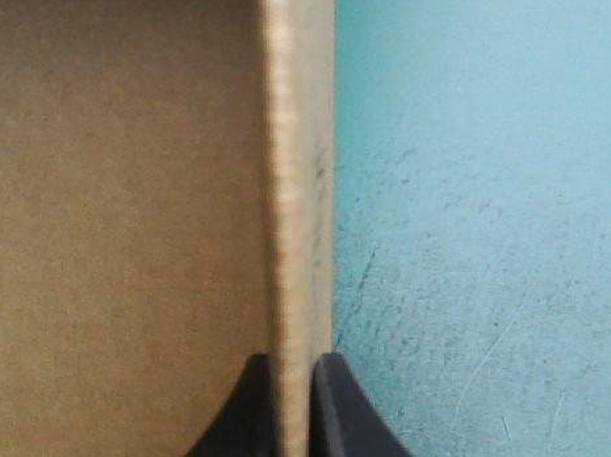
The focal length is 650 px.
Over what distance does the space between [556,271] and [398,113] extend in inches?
5.65

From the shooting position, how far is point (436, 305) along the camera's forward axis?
38.2 centimetres

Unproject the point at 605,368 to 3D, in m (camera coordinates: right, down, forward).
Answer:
(0.162, 0.076, 0.357)

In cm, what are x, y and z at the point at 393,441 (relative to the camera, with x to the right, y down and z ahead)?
(1.2, 2.9, 9.0)

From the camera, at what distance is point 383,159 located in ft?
1.399

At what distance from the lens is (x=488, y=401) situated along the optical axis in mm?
357

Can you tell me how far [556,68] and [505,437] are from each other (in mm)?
244

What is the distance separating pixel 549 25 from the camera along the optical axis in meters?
0.456

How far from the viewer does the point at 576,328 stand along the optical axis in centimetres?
36.8

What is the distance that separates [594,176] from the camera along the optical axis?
0.405 m

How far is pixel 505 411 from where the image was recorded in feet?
1.161

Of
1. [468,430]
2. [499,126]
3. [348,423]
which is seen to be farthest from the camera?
[499,126]

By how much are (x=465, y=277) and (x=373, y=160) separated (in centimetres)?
9.8

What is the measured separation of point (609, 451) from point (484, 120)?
0.689 feet

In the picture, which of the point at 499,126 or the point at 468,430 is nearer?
the point at 468,430

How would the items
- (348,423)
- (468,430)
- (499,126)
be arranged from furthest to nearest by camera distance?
(499,126) > (468,430) > (348,423)

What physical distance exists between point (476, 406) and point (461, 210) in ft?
0.388

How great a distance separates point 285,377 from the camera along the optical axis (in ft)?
0.322

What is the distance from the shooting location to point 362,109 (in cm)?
44.5

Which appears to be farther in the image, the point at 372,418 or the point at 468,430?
the point at 468,430

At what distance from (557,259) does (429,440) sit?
0.130 m

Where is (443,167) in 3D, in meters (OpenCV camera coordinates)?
(0.088, -0.039, 0.419)

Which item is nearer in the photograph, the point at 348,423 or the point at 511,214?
the point at 348,423
